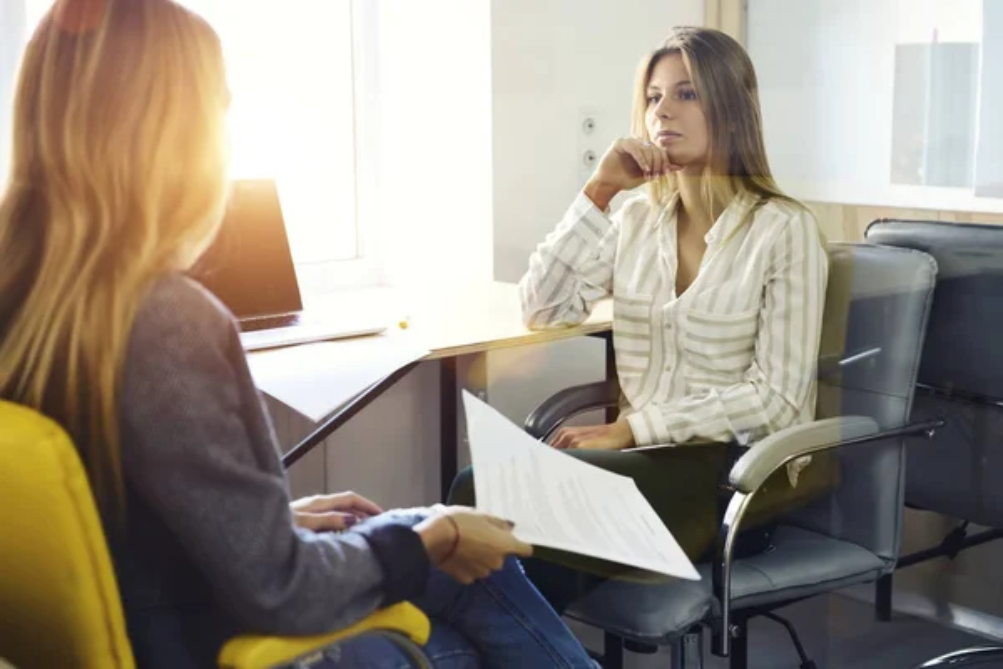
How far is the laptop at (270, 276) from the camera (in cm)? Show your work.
Edge pixels: (234, 181), (355, 338)
Physical size ≈ 34.1 cm
Size in the image = √((355 − 234)² + (338 − 181)²) = 198 px
Focal length ≈ 2210 px
Distance = focal length × physical size / size in the image = 2210 × 34.1 / 198 = 380.6 cm
